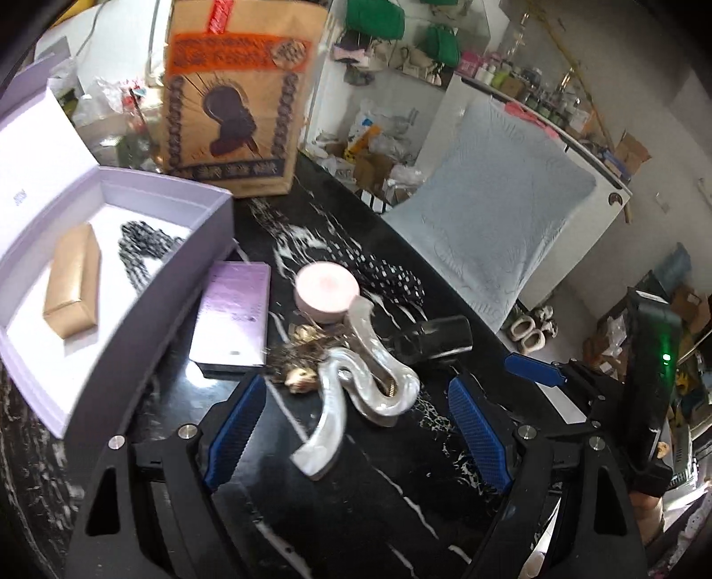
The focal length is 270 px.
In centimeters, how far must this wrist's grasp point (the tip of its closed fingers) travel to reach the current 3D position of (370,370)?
4.6

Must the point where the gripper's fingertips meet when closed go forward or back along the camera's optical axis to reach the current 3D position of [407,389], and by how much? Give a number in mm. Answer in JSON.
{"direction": "forward", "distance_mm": 18}

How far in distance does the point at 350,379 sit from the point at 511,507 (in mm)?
124

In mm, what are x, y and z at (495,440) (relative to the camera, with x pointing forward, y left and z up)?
(69, -44, -43)

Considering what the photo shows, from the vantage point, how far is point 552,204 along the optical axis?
555 mm

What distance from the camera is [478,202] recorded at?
66.0 centimetres

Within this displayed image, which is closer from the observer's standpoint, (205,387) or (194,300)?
(205,387)

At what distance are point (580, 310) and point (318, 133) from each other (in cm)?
261.3

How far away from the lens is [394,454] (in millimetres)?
167

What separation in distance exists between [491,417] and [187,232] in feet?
0.94

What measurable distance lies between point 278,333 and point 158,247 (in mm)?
140

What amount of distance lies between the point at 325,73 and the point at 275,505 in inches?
81.95

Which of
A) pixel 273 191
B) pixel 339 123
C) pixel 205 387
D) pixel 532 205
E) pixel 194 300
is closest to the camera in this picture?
pixel 205 387

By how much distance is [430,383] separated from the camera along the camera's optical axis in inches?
8.19

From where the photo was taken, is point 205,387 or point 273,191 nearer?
point 205,387

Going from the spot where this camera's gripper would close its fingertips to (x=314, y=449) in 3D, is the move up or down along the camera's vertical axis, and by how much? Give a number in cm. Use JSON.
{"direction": "down", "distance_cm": 4.3}

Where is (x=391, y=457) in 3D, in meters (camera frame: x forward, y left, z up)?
(0.165, -0.025, -0.107)

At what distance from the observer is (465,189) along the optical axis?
2.200 feet

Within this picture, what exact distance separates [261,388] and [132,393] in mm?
114

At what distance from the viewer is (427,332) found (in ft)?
0.59

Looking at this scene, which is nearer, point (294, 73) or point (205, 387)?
point (205, 387)

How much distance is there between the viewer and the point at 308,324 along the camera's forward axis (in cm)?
21.4

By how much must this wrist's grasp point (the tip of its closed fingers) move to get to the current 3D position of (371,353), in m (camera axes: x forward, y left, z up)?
(0.041, -0.011, 0.002)

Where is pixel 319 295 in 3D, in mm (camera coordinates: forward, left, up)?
(205, 26, 4)

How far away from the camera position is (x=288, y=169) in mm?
286

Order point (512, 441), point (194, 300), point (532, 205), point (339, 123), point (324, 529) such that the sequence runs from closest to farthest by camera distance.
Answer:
point (512, 441) → point (324, 529) → point (194, 300) → point (532, 205) → point (339, 123)

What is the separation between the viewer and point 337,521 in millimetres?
130
